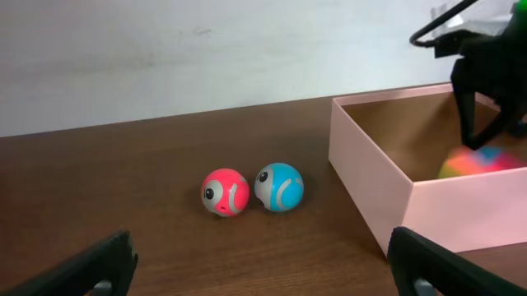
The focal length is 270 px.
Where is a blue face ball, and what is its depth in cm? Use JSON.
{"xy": [278, 184], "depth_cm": 30.2}
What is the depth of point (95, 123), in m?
0.604
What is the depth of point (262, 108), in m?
0.608
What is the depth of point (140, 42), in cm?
52.9
